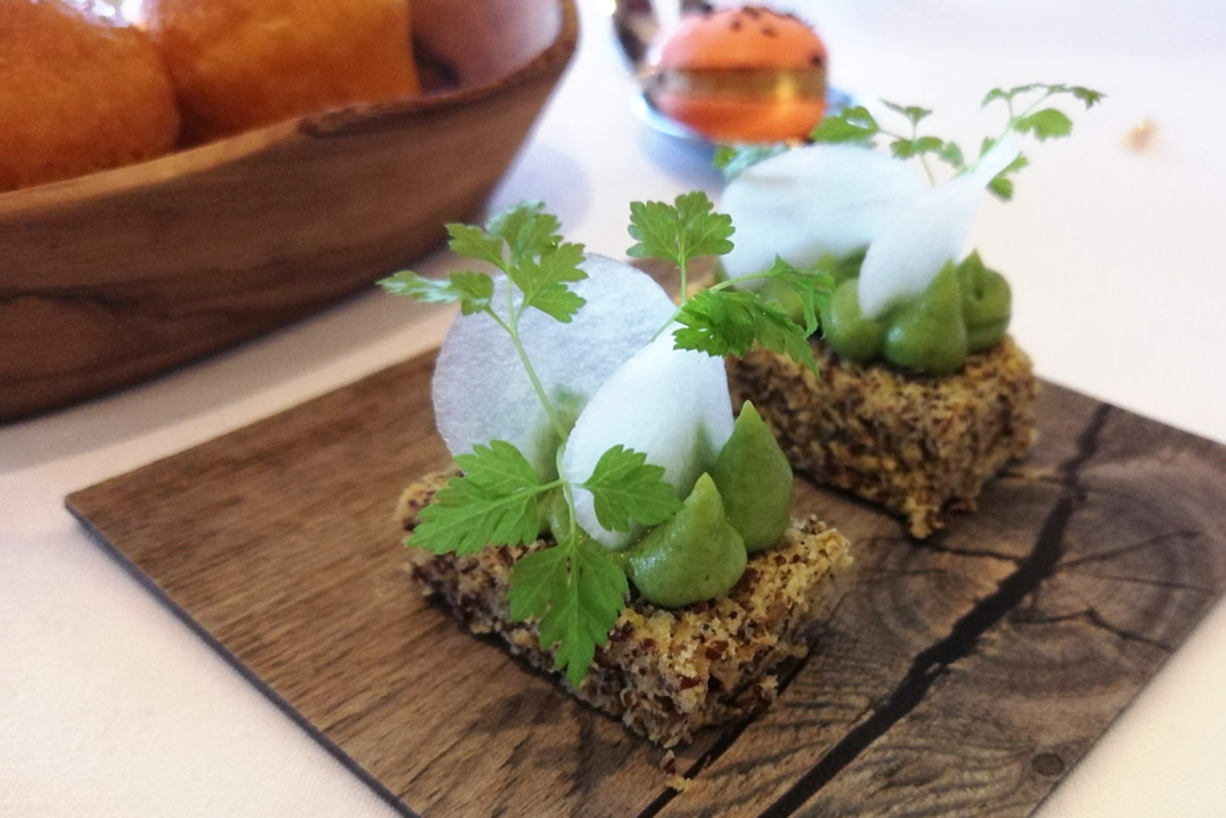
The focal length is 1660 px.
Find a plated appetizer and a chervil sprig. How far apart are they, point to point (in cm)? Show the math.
Plated appetizer: pixel (618, 472), depth ≈ 20.7 cm
Chervil sprig: pixel (504, 469), depth ≈ 21.2 cm
Offset in the image plane ≈ 1.5 cm
Depth offset = 21.2 - 20.7 = 0.5 cm
Total distance = √(offset in the image plane² + depth offset²) = √(1.5² + 0.5²) = 1.6 cm
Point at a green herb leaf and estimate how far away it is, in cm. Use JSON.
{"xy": [569, 601], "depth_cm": 20.8}
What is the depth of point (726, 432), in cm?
22.5
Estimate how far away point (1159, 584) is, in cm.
24.5
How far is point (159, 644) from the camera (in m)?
0.235
